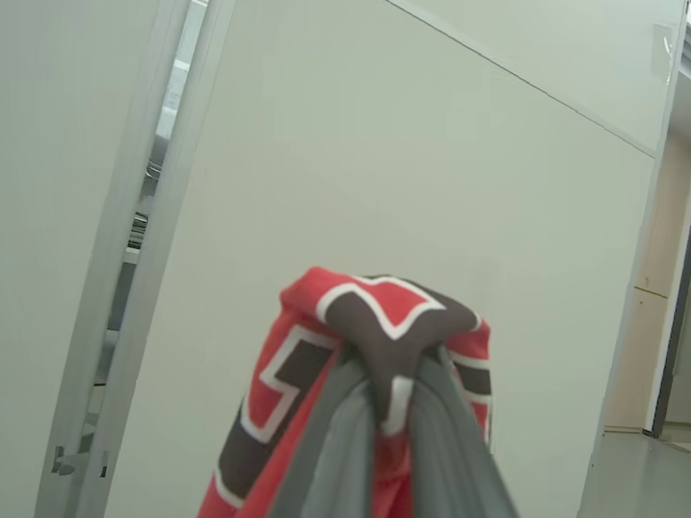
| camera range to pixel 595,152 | 87.5 cm |
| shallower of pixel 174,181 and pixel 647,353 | Pixel 174,181 |
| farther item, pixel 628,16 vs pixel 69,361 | Pixel 628,16 |
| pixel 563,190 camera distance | 84.7 cm |
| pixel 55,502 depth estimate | 56.8 cm |
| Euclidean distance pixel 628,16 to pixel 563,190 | 42.9 cm |
